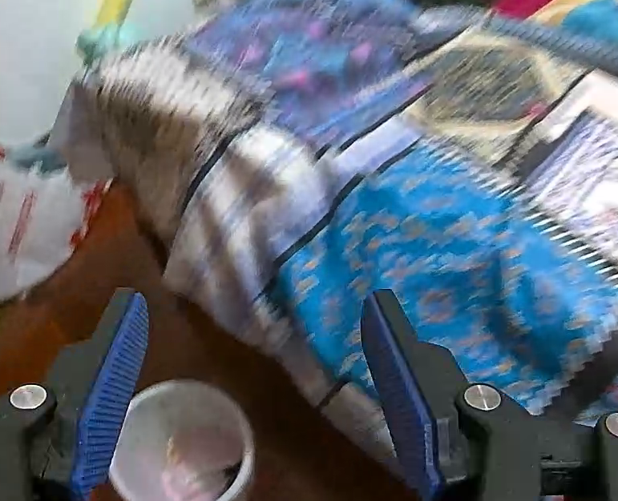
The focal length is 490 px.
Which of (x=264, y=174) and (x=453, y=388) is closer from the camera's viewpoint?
(x=453, y=388)

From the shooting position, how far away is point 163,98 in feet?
1.49

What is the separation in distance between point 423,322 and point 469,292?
43mm

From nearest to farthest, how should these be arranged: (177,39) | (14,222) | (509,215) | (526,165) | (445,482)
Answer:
(445,482), (509,215), (526,165), (177,39), (14,222)

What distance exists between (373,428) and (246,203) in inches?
8.84

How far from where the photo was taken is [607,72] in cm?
52.4

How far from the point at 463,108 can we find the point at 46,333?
812 mm

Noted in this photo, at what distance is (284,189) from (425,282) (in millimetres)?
140

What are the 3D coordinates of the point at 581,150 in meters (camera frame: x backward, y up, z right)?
(-0.419, 0.085, 0.265)

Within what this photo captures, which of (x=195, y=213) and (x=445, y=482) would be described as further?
(x=195, y=213)

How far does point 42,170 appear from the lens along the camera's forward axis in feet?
3.25

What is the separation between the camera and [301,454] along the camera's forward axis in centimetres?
71.0

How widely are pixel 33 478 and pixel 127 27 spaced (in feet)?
3.36

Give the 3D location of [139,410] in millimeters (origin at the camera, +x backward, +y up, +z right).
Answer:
(-585, -210, -209)

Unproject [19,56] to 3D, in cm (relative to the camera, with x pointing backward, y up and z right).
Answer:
(-91.2, 42.5, -64.8)

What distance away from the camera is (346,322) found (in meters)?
0.40

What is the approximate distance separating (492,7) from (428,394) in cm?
76.2

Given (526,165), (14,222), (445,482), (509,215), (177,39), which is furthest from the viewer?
(14,222)

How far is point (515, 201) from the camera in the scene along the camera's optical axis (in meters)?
0.39

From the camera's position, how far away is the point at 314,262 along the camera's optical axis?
0.42 metres

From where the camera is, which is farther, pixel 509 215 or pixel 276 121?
pixel 276 121

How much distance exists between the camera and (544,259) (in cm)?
35.6

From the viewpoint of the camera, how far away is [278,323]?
17.73 inches
